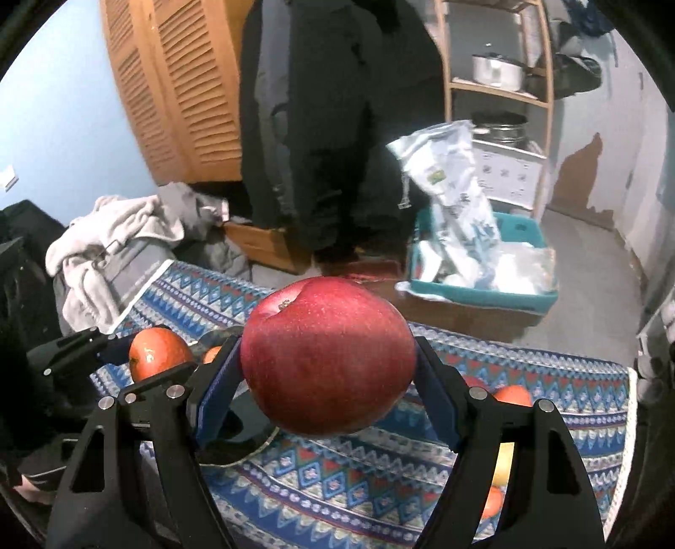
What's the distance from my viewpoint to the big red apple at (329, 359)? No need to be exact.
Around 8 cm
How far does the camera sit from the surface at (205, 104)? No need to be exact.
Around 63 cm
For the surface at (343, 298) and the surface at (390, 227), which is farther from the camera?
The surface at (390, 227)
